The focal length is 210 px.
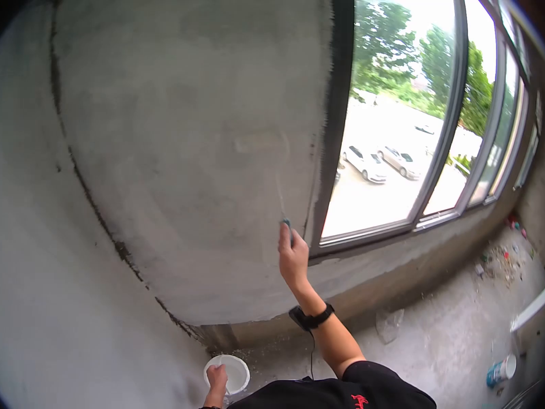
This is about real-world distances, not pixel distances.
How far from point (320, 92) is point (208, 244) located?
1.555 feet

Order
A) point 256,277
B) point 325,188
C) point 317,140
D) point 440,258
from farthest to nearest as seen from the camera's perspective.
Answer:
point 440,258
point 256,277
point 325,188
point 317,140

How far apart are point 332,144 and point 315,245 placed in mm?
354

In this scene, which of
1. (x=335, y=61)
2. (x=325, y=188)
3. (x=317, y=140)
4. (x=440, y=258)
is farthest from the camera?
(x=440, y=258)

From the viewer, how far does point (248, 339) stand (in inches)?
45.44

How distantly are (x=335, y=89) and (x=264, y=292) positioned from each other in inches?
29.63

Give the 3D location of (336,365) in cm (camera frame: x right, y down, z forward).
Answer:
(15.3, 36.8, 36.2)

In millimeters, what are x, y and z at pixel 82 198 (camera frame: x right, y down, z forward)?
(-428, -22, 326)

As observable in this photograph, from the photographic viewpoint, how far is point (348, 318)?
4.693ft

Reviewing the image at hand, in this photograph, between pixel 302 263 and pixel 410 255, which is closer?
pixel 302 263

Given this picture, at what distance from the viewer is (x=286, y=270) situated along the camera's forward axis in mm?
417

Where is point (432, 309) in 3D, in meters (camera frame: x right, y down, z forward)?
(1.701, 1.059, 1.498)

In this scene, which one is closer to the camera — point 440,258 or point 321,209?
point 321,209

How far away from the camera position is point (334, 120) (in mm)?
425

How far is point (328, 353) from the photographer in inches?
14.85

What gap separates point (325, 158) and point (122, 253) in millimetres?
604

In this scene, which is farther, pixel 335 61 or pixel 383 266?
pixel 383 266

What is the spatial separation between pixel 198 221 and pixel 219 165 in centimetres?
16.6

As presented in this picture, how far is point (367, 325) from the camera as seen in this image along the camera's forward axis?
57.79 inches

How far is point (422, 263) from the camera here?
48.75 inches

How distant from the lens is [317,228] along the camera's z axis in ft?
2.089

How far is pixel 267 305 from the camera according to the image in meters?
0.875

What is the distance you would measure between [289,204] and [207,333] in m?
0.928
